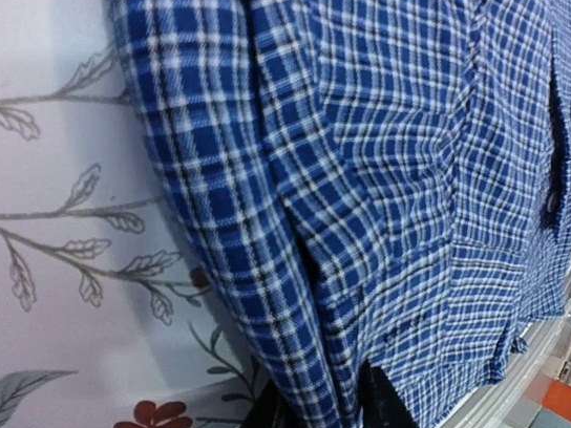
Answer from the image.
[request] How much more must the gripper move forward for its fingers to be level with the cloth at (x=362, y=120)?
[reply] 1.7 centimeters
[request] The cloth at (x=362, y=120) sideways from the fingers: how far?
[reply] Right by 0.8 centimeters
